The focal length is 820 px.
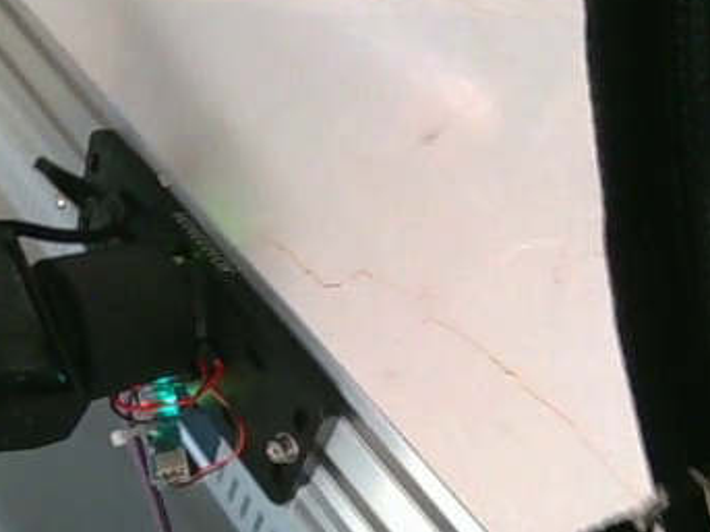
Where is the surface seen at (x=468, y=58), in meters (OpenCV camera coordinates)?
(0.033, -0.059, 0.239)

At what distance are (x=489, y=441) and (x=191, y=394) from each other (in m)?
0.169

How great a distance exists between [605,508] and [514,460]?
0.108 ft

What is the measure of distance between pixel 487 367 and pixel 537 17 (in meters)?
0.102

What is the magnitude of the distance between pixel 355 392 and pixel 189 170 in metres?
0.129

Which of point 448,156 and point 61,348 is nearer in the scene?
point 448,156

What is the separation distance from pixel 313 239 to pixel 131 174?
0.126 m

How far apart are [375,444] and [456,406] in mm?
49

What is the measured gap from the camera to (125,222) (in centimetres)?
38.7

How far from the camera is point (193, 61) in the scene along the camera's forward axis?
0.346 meters

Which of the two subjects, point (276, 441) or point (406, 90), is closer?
point (406, 90)

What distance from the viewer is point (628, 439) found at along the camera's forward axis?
0.217m

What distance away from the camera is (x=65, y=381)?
300 millimetres

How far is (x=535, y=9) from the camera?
0.721 ft

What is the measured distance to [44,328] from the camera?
0.979ft

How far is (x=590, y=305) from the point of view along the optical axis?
0.722ft

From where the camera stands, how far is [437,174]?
0.255 meters

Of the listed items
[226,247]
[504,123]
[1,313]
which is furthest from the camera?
[226,247]

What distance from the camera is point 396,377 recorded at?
0.932ft

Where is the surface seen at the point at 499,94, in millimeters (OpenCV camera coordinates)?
(41, -48, 232)

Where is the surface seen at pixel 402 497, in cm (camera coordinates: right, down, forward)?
(1.8, 8.5, 29.3)

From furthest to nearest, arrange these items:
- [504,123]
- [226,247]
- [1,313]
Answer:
[226,247]
[1,313]
[504,123]

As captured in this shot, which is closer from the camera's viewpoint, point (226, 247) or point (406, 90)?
point (406, 90)
